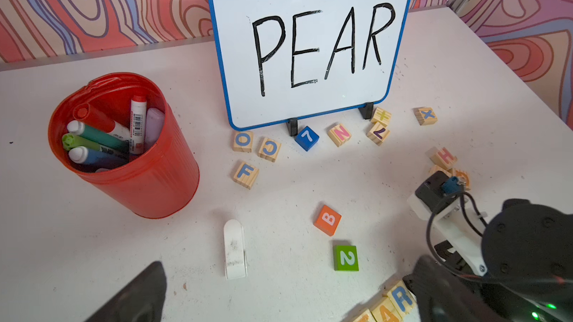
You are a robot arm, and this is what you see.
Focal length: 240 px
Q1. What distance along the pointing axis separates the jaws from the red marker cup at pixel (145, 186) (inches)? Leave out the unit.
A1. 5.2

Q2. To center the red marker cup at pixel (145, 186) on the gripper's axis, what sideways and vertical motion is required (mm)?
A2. left by 136 and down by 59

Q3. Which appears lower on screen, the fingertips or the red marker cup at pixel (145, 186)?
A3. the fingertips

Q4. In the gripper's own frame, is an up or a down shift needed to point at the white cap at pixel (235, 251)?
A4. down

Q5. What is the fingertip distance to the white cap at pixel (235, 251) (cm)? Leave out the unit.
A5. 21.3

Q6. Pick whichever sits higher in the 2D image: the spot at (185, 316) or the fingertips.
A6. the fingertips

